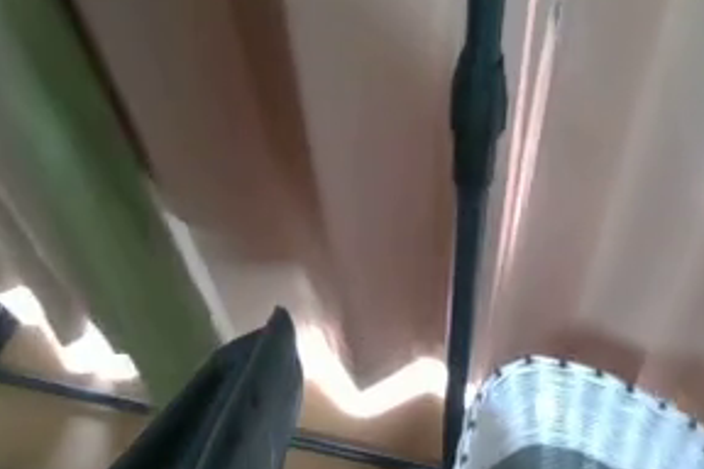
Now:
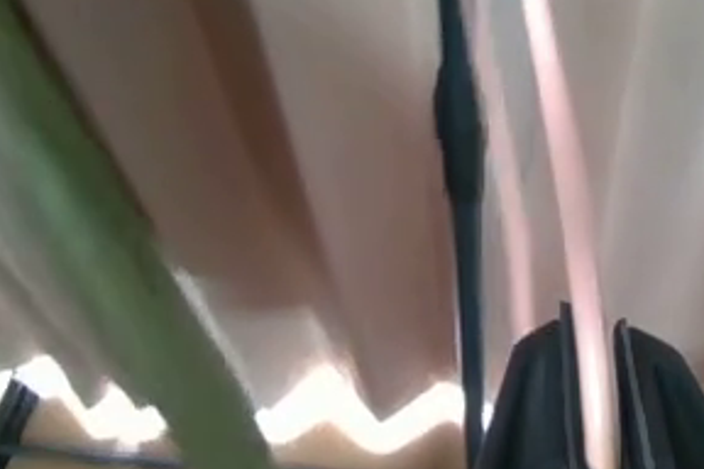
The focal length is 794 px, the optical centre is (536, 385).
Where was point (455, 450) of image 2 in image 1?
[432, 425]
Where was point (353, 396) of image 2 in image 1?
[335, 361]
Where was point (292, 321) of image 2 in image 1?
[282, 278]
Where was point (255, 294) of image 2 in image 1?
[248, 247]
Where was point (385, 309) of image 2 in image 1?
[378, 278]
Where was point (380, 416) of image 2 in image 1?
[360, 383]
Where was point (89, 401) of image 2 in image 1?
[66, 336]
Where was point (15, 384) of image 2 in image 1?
out of view
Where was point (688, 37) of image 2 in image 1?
out of view
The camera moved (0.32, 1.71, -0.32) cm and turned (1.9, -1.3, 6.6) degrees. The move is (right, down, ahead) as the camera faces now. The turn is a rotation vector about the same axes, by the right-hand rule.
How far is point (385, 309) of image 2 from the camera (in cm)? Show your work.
In image 1: (378, 278)
Lens distortion: small
Corrected for the turn = (378, 278) rotated by (-1.9, 1.3, -6.6) degrees = (387, 323)
Parallax in y = 323 - 309 = 14 px
Pixels from centre = 323 - 385 = -62 px
Depth = (focal length * move down - pixels from centre * move ahead) / parallax = (794 * 1.71 - (-62) * (-0.32)) / 14 = (1357.74 - 19.84) / 14 = 1337.9 / 14 = 95.6 cm
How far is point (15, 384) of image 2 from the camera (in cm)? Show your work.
In image 1: out of view, so can't triangulate
Depth: about 106.1 cm
